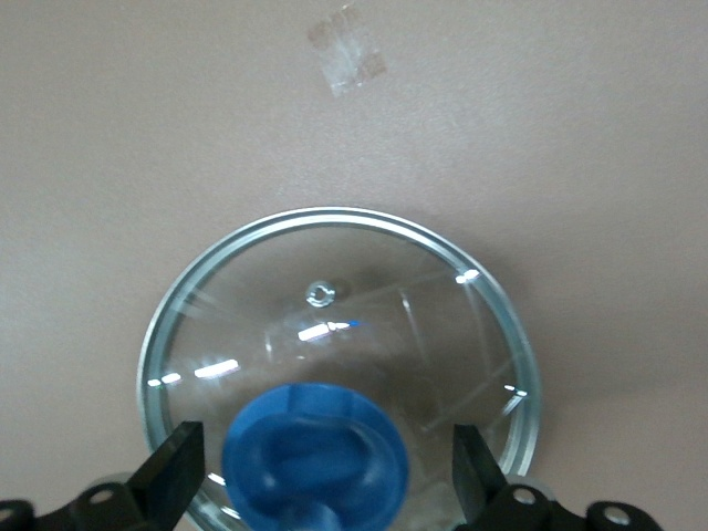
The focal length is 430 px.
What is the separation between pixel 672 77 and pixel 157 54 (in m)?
0.21

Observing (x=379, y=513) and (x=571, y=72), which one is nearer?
(x=379, y=513)

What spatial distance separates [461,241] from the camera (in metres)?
0.18

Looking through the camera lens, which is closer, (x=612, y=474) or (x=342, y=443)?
(x=342, y=443)

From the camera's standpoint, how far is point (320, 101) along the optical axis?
0.17 meters

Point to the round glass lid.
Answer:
(337, 365)

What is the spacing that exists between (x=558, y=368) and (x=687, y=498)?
0.08 metres

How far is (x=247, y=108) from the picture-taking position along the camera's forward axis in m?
0.18

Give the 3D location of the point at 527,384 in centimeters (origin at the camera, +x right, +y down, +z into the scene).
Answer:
(7.1, 4.8, 17.9)

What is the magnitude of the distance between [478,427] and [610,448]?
0.06 m

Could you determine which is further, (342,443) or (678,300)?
(678,300)

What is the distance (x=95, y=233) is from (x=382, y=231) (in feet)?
0.41

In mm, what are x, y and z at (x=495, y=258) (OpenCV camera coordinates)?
(57, -5, 178)

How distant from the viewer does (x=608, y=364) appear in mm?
180

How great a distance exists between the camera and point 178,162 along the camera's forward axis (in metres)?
0.18

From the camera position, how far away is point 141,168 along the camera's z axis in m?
0.18

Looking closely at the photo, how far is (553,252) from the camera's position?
0.18 m

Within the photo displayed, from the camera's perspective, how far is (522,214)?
0.574 ft
